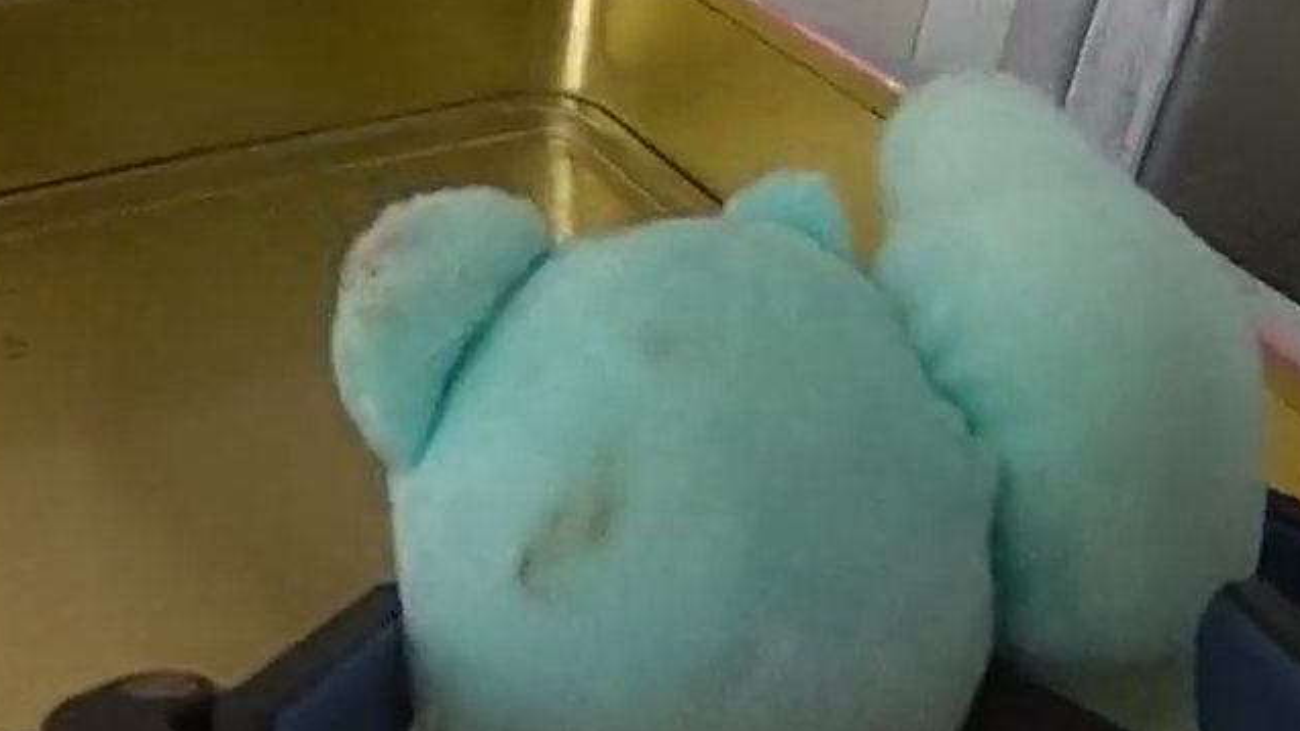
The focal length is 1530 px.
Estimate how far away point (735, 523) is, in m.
0.106
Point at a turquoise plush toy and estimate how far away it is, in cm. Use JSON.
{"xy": [723, 497], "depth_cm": 10.7}
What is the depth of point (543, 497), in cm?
10.7
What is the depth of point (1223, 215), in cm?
58.5
